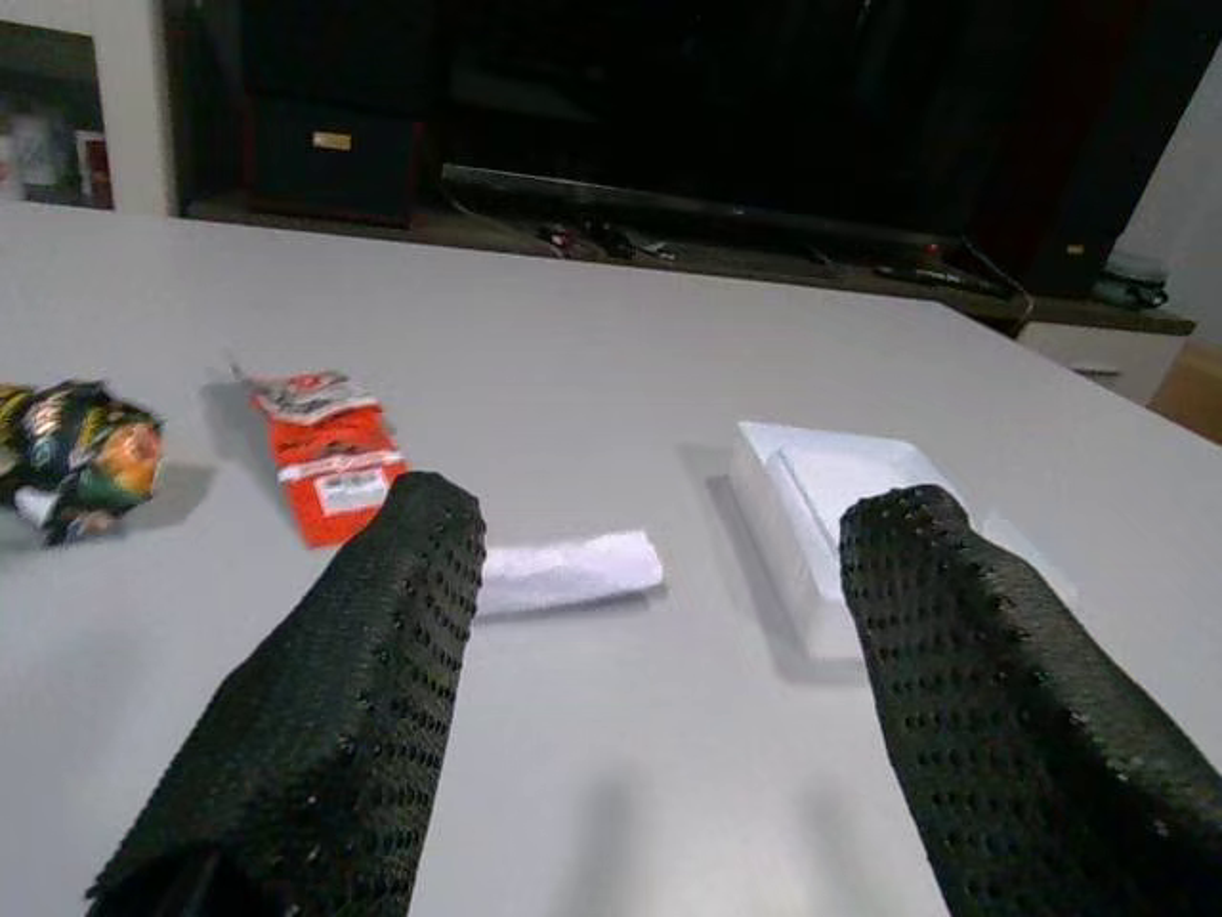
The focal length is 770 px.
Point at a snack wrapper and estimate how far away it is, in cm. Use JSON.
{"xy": [79, 447], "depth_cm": 26.4}
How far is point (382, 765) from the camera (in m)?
0.065
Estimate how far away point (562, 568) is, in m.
0.276
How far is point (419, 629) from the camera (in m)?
0.074
